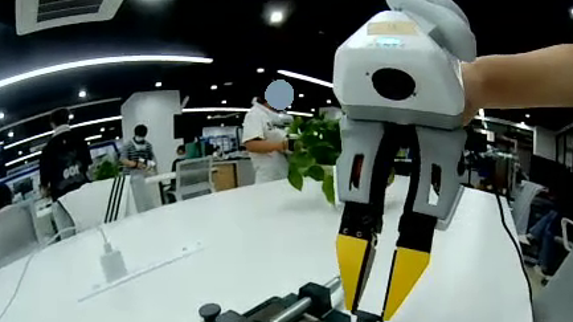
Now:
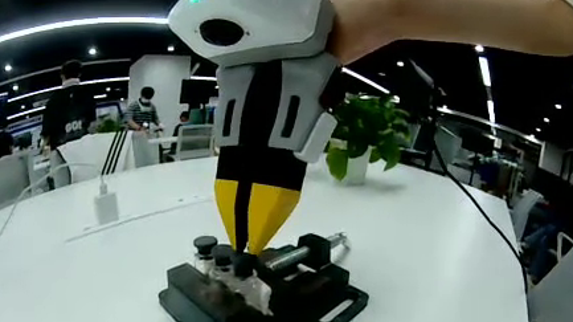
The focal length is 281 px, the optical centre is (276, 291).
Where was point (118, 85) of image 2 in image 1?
[111, 124]
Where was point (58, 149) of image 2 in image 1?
[59, 200]
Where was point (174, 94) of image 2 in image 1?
[167, 130]
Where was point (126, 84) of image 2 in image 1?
[119, 123]
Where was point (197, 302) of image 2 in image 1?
out of view
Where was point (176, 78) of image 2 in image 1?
[168, 113]
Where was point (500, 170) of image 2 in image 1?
[497, 163]
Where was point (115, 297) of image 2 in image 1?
out of view
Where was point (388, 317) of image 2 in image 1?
out of view
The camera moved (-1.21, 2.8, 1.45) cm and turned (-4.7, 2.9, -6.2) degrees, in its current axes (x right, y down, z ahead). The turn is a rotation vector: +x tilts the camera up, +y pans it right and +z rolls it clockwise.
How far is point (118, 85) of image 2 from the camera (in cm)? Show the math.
In image 1: (111, 124)
Lens distortion: too large to triangulate
Depth ≈ 397.2 cm
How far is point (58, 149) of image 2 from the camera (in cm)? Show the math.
In image 1: (59, 200)
Lens distortion: too large to triangulate
Depth ≈ 71.5 cm
